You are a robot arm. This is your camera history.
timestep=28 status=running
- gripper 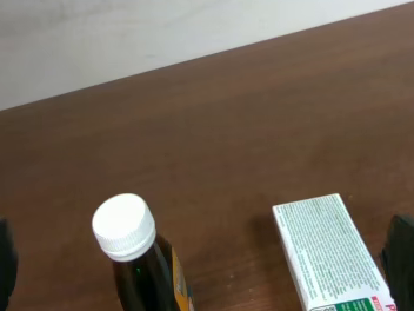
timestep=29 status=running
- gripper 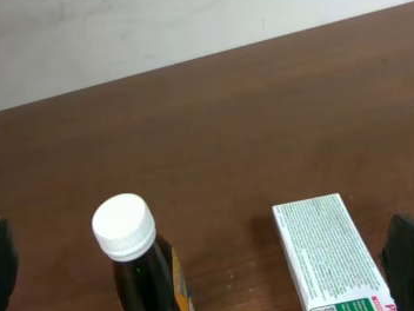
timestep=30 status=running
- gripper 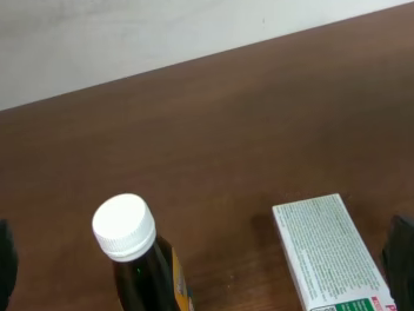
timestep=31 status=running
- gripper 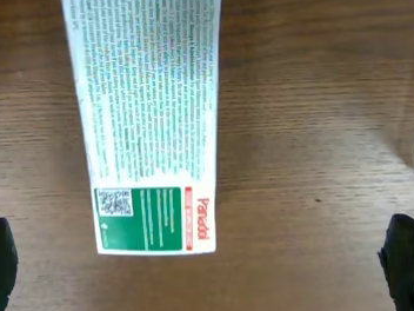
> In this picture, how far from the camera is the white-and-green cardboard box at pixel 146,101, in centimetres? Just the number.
13.6
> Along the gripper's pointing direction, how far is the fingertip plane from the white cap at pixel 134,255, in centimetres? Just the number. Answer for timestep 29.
5.5
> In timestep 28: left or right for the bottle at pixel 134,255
left
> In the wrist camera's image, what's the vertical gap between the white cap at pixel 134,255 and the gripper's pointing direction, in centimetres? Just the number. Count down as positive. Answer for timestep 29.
+6.7
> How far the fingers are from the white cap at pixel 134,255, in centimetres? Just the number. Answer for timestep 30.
9.2
